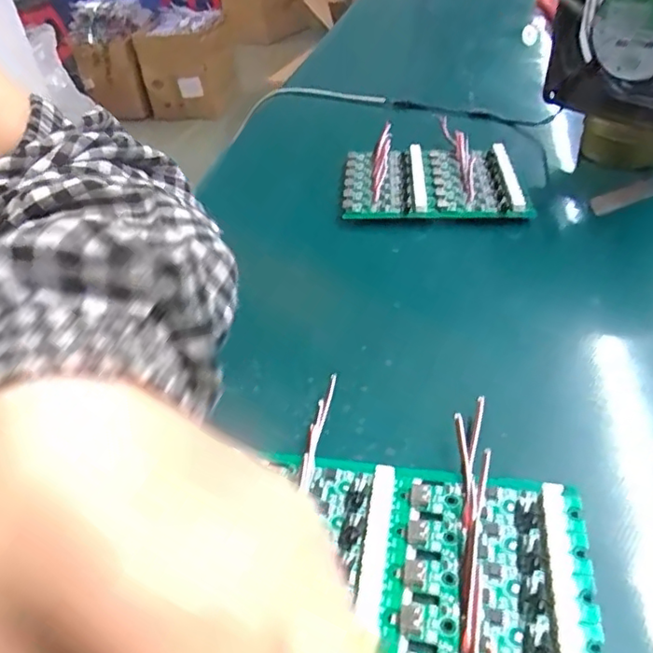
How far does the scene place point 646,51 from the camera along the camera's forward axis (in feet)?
1.244

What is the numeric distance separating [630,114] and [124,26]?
8.102 feet

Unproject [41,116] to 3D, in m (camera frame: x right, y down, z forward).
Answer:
(-0.133, -0.098, 0.277)

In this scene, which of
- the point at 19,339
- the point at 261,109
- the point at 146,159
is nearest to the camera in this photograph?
the point at 19,339

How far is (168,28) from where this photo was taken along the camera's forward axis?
2.547 meters

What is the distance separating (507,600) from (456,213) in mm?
256

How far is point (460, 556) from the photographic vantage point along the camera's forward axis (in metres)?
0.213

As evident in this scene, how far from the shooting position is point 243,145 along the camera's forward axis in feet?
2.361

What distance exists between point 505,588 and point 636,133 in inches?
13.63

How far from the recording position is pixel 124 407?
147 millimetres

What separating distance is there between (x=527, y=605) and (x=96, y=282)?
17.1 cm

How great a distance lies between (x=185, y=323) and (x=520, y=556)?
0.463 feet

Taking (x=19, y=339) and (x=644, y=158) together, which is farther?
(x=644, y=158)

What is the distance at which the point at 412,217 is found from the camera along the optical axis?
1.293 ft

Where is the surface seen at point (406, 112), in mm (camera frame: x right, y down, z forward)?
(73, -197, 546)

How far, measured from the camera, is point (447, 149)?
45.7 centimetres

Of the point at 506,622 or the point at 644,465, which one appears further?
the point at 644,465

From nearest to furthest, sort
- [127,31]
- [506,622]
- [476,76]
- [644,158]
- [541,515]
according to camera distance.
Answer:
[506,622]
[541,515]
[644,158]
[476,76]
[127,31]

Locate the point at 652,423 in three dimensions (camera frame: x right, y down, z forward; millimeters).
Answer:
(244, 73, 445)

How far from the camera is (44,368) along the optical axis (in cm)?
14.1

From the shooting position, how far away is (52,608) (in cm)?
10.4

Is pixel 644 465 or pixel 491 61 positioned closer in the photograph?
pixel 644 465

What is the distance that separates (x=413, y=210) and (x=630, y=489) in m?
0.276
